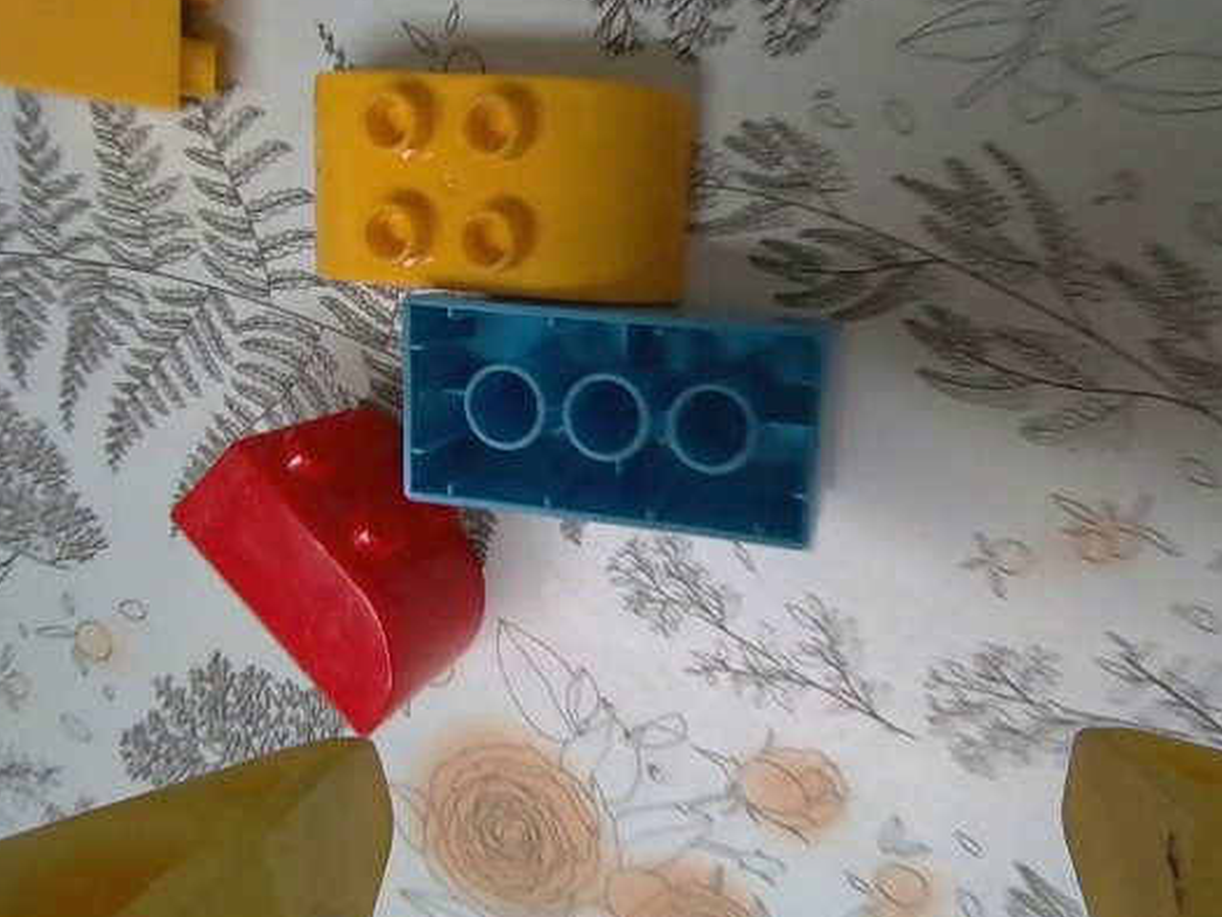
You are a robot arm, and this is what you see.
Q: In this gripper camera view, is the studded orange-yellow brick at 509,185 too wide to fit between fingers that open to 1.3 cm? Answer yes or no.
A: Yes
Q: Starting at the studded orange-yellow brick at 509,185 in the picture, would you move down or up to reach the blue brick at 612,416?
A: Down
